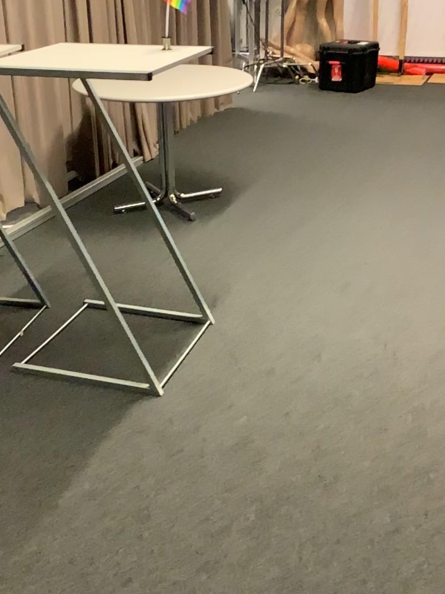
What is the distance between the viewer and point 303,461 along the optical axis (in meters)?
2.42

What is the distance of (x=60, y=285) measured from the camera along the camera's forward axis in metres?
3.59

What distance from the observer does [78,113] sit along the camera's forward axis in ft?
15.7

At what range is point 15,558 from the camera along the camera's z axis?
6.72 ft

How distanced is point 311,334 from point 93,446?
1.04 metres

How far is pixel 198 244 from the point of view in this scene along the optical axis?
13.3 feet

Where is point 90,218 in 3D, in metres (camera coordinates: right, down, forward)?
(-0.74, -0.44, 4.42)

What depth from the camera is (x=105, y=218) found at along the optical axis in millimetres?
4419

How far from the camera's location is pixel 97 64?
8.98 feet

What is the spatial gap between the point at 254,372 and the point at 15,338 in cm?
97

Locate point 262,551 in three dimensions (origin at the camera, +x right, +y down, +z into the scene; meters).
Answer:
(0.10, 0.65, 2.08)

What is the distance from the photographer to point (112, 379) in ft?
9.39

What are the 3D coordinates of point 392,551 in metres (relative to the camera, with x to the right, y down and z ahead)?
(0.44, 0.65, 2.07)

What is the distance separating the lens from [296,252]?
3.93 metres

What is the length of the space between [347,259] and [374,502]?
1.77m
